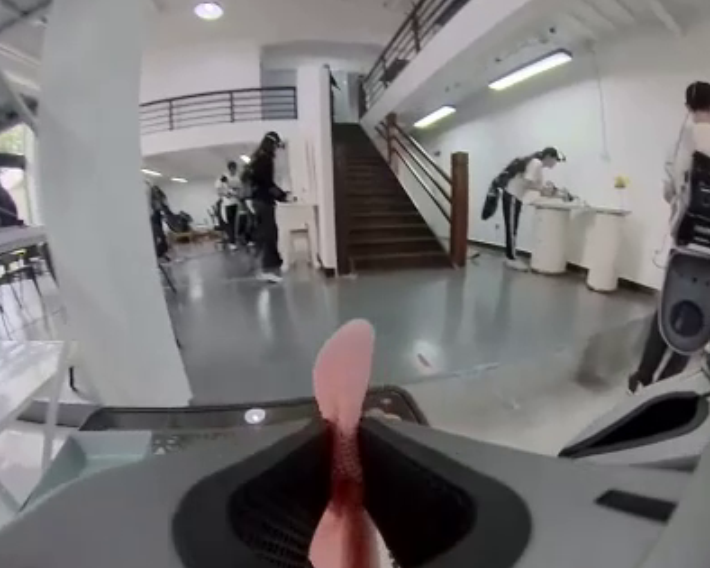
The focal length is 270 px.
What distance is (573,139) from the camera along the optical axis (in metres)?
2.357

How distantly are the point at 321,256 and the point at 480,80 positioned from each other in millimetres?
3338

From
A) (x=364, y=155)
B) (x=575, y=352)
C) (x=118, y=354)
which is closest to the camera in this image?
(x=118, y=354)

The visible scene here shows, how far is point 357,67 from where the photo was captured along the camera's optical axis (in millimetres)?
5189

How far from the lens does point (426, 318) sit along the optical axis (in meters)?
1.795

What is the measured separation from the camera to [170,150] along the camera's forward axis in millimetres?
4537

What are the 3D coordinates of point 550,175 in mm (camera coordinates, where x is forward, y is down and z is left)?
(2749, -1293, -2356)

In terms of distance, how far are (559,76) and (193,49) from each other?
6.504 m

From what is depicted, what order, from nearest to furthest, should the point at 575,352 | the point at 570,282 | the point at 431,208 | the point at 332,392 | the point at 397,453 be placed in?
the point at 397,453
the point at 332,392
the point at 575,352
the point at 570,282
the point at 431,208

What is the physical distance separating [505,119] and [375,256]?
9.049 ft

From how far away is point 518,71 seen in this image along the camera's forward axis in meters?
2.301

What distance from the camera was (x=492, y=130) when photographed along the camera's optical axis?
344.2cm

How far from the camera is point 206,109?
459.1cm

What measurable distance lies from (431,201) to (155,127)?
18.308 feet

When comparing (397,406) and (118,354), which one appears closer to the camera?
(397,406)

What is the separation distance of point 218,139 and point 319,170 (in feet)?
12.717

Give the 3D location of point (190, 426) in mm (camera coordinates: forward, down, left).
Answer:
(393, 249, 284)

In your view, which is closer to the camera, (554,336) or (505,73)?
(554,336)

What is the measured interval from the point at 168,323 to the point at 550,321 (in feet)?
7.079

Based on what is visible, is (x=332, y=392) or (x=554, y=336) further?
(x=554, y=336)

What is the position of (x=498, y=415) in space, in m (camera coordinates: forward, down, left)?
(1.119, 0.613, -0.672)

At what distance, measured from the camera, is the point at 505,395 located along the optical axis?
117.4 centimetres

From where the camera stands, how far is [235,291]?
2.413m
